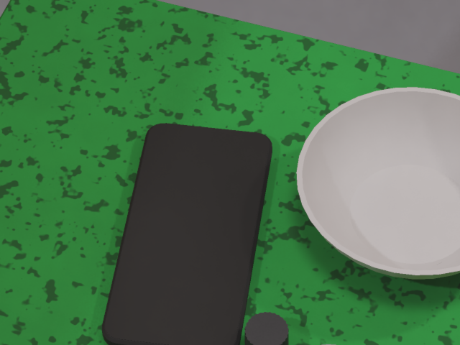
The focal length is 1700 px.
In camera coordinates, the bowl @ x=388, y=181 has a depth of 973 mm.
Depth comparison of the phone @ x=189, y=238 and the surface at x=441, y=65: the farther is the surface at x=441, y=65.
From the viewpoint of this photo, the surface at x=346, y=37 is 2158 mm away.
The surface at x=391, y=266 sits 930 mm from the camera.
The surface at x=340, y=172 has a depth from the camera of 967 mm.
Between the surface at x=391, y=266 and the phone @ x=189, y=238, the distance is 113 mm.
